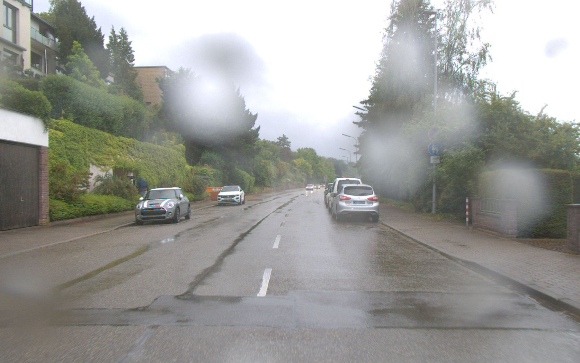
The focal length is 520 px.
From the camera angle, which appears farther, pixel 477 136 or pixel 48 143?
pixel 477 136

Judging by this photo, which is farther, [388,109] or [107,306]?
[388,109]

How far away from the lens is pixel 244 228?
672 inches

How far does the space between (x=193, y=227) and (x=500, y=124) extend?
11.8 metres

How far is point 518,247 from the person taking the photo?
1190 centimetres

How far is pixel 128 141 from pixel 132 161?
136cm

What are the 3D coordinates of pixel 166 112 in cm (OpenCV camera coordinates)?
(-1548, -822, 6544)

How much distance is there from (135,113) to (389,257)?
26.6 metres

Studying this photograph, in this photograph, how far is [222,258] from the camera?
1052cm

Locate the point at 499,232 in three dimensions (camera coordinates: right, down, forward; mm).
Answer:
(6203, 1428, 15269)

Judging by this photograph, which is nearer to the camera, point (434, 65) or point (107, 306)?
point (107, 306)

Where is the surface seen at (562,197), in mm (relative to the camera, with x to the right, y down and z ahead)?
(7610, 435, 14404)

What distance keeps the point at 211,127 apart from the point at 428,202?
42098 millimetres

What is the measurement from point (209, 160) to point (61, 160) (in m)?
35.4

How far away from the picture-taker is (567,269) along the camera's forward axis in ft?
28.5

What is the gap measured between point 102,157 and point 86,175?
7.01 ft

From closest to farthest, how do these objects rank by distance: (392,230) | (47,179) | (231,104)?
(392,230)
(47,179)
(231,104)

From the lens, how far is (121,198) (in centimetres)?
2631

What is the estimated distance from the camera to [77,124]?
25.5 meters

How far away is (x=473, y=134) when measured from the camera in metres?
20.9

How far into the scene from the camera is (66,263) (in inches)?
404

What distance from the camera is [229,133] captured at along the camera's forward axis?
6166 cm

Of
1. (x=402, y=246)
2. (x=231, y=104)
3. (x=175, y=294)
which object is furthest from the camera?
(x=231, y=104)
